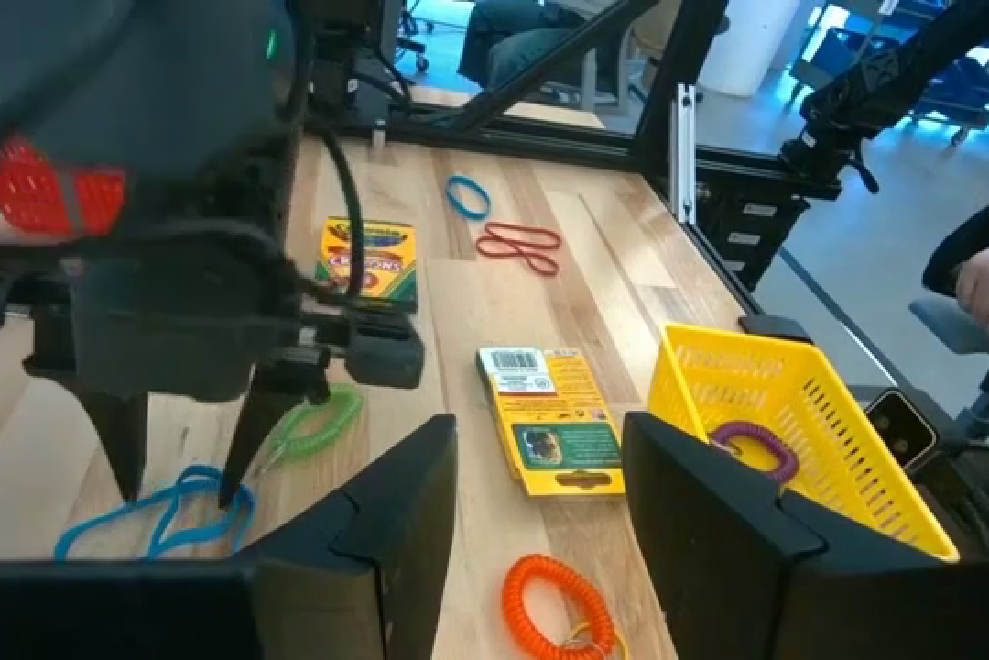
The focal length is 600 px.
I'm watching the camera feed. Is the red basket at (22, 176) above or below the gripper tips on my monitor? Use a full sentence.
In the camera image, the red basket at (22, 176) is above the gripper tips.
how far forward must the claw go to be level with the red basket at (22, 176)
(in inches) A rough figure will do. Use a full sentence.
Moving straight along its axis, the tool tip reaches the level of the red basket at (22, 176) after 11 in.
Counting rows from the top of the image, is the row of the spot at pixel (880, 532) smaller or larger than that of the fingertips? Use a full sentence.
The row number is larger for the spot at pixel (880, 532).
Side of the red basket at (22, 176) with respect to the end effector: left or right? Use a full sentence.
Relative to the end effector, the red basket at (22, 176) falls on the left.
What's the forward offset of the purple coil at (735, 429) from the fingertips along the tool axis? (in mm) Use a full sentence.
The remaining forward travel before the fingers are even with the purple coil at (735, 429) is 237 mm.
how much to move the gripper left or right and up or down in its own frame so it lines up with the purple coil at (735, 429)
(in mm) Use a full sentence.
Aligning the claw with the purple coil at (735, 429) in gripper coordinates takes 143 mm to the right and 129 mm down.
